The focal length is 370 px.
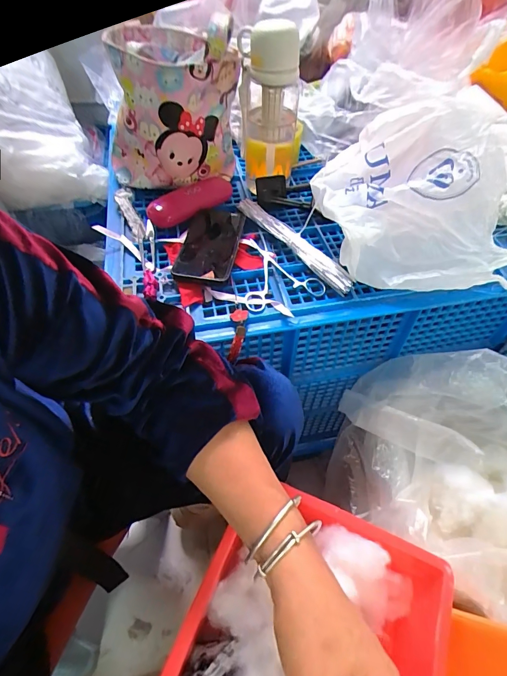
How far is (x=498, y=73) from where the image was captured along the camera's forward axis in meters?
0.755

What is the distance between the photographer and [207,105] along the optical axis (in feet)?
1.738

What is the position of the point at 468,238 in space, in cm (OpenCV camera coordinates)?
(27.1, -12.5, 46.3)

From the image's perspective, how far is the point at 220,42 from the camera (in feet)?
1.637

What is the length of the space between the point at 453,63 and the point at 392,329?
0.393 metres

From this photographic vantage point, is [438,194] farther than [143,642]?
No

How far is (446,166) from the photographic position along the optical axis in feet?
1.466

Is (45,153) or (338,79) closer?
(338,79)

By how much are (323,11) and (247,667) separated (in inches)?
44.49

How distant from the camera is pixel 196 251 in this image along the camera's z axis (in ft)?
2.316

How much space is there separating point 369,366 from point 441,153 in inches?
12.47

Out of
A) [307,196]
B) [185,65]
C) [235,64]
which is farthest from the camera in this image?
[307,196]

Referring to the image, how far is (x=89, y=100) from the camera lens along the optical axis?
93.2 cm

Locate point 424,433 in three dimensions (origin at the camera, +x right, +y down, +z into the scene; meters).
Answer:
(0.238, 0.133, 0.515)

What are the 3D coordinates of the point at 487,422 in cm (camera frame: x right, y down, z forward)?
(32.3, 11.6, 50.7)

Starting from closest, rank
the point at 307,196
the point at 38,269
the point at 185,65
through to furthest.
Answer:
the point at 38,269
the point at 185,65
the point at 307,196

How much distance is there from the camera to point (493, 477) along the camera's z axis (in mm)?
544

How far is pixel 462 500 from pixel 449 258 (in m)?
0.325

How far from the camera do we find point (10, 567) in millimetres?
301

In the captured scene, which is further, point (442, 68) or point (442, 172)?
point (442, 68)

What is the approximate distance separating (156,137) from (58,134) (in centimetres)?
40.4

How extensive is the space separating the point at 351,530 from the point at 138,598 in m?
0.521

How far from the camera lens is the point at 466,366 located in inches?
19.47
